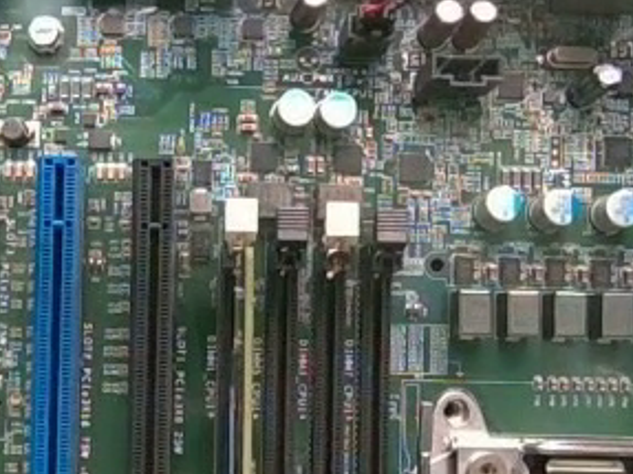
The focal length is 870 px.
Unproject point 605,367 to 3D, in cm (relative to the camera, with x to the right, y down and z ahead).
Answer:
(6.4, 3.0, 20.3)

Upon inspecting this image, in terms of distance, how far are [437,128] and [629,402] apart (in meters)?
0.075

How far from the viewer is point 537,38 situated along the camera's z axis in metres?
0.211

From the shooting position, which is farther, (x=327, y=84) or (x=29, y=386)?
(x=327, y=84)

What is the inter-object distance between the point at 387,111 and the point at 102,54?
6.5 centimetres

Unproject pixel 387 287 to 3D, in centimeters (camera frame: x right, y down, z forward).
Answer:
(1.5, 1.1, 19.3)

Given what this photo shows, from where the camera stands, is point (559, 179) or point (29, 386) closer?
point (29, 386)

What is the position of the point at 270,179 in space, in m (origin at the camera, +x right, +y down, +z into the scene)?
(-0.011, -0.013, 0.197)

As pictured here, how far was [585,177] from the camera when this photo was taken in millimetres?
208

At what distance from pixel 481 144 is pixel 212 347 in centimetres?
7.6

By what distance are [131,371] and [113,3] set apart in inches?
3.28

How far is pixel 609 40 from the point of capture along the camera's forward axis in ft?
0.701

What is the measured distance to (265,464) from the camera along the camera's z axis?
0.612 feet

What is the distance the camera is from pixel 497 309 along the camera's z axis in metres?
0.199

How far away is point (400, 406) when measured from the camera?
7.67 inches

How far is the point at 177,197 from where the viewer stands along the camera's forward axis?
193 mm

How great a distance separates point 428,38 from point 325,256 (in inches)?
2.14

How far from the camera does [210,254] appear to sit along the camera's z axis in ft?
0.630

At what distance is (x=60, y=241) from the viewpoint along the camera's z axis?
0.183m

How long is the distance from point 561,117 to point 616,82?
0.046ft
